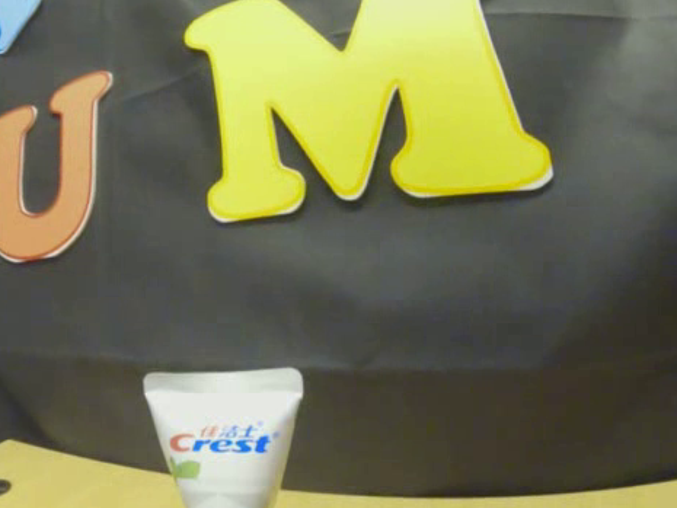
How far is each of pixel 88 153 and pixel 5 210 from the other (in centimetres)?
18.9

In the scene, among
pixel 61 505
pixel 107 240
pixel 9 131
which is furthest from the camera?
pixel 9 131

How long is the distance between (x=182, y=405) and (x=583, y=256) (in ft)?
1.261

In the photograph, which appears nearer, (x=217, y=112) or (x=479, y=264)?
(x=479, y=264)

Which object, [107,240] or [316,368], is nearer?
[316,368]

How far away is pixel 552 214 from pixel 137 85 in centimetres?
49.3

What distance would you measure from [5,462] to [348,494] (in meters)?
0.466

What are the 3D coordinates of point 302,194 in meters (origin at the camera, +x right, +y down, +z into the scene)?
(-0.034, -0.068, 0.464)

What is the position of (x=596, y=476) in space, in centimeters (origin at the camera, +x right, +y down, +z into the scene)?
(28.4, 23.9, 38.5)

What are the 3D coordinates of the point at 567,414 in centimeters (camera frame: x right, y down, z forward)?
(22.8, 16.0, 39.2)

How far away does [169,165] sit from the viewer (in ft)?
1.643

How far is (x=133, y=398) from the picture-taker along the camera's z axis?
48.9 cm

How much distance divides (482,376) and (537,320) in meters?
0.077

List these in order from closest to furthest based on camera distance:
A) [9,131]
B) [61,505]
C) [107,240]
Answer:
1. [61,505]
2. [107,240]
3. [9,131]

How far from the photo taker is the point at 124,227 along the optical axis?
1.661 ft

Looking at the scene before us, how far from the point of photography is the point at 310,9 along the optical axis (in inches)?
18.51

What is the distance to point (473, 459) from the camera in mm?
413

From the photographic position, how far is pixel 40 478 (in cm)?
43.0

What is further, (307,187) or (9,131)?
(9,131)

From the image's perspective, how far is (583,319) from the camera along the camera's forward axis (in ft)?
1.267

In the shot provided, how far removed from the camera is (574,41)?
0.385 meters

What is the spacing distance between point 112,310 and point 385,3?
0.505m

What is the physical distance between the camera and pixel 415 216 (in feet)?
1.422
